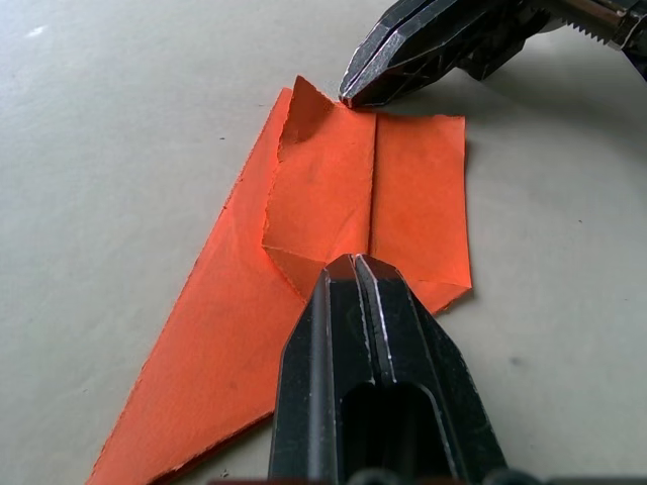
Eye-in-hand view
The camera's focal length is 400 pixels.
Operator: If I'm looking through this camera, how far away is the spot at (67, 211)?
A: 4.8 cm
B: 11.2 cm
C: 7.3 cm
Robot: B
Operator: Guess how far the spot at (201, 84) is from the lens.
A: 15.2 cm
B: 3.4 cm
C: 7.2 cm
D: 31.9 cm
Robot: A
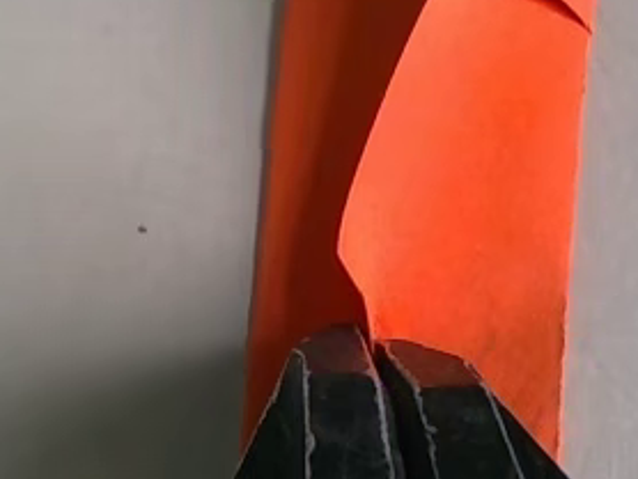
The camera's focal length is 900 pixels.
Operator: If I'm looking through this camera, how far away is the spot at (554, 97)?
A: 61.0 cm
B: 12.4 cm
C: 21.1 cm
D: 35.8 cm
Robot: B
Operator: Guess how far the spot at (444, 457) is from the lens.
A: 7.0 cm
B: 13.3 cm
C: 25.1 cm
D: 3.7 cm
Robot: A
